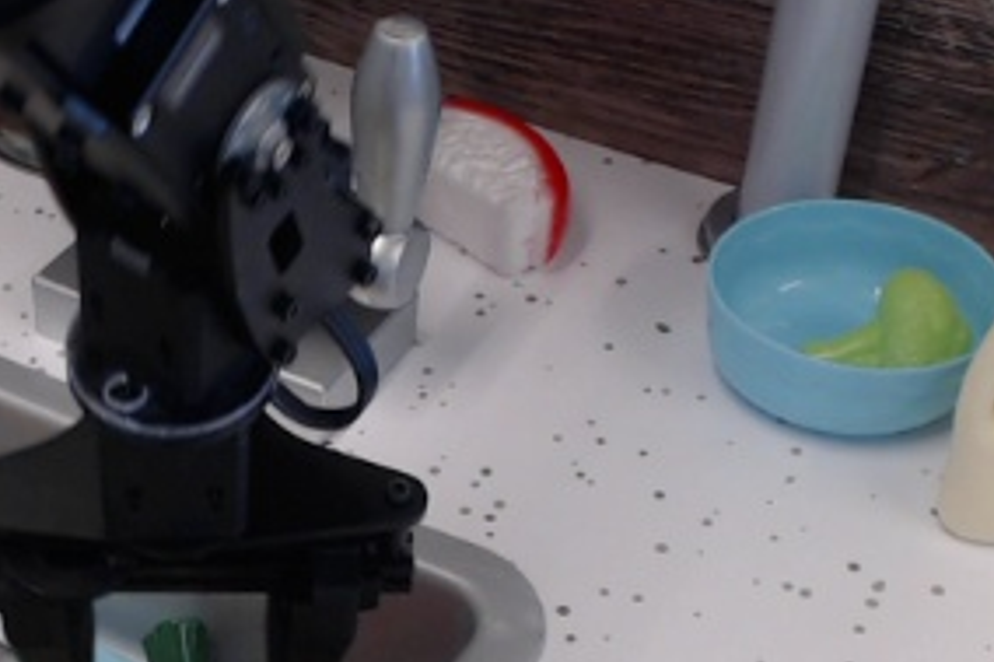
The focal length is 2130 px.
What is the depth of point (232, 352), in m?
0.384
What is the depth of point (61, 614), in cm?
44.5
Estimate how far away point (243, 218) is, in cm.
34.0
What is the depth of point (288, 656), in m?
0.460
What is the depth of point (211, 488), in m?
0.414
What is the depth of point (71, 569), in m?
0.448
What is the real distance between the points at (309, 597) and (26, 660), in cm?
6.5
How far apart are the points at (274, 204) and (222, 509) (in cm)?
8.7
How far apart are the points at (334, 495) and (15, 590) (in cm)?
6.9
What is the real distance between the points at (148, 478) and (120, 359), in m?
0.030
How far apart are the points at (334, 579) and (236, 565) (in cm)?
2.1
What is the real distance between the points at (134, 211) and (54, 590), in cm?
9.9
